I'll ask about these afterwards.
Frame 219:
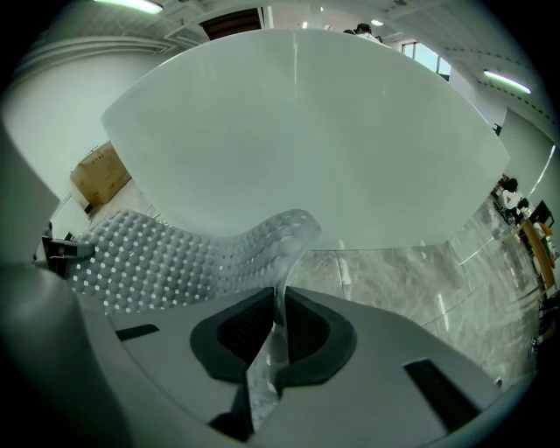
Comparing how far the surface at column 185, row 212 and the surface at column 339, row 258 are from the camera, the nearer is the surface at column 185, row 212.
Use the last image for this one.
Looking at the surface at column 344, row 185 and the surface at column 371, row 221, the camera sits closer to the surface at column 344, row 185.
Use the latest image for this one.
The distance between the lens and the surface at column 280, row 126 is 18.8 centimetres.
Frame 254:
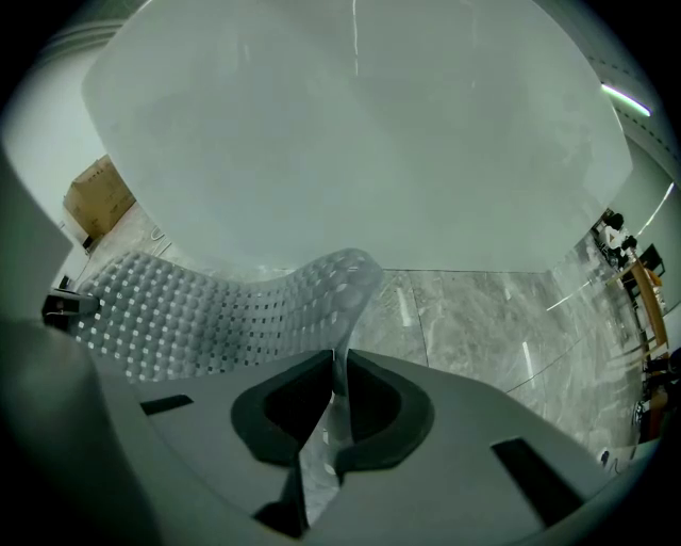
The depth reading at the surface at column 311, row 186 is 22.8 centimetres.
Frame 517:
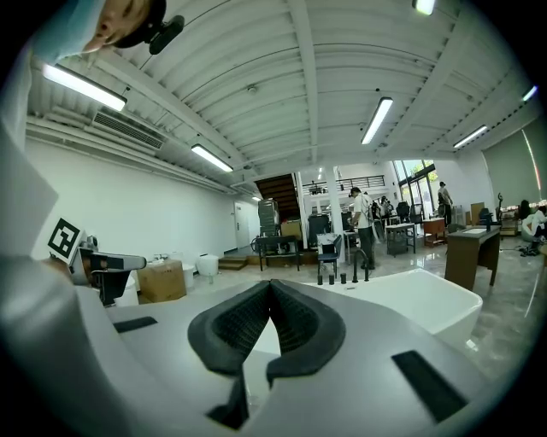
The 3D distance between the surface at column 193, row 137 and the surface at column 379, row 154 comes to 436.7 centimetres.
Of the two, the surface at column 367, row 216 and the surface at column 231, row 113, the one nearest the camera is the surface at column 231, row 113.
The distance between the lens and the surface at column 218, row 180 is 379.7 centimetres.
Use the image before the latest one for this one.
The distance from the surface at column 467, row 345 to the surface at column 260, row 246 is 51.4 centimetres.
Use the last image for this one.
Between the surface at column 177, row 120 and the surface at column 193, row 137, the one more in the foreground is the surface at column 177, row 120.
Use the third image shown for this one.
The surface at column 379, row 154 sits 267.9 centimetres from the camera.
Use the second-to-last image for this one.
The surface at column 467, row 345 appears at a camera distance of 28.3 centimetres.
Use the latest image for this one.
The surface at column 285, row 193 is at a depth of 426.5 centimetres.
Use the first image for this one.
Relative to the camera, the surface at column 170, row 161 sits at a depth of 23.3 centimetres.
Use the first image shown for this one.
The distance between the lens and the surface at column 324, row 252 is 47.7 centimetres.
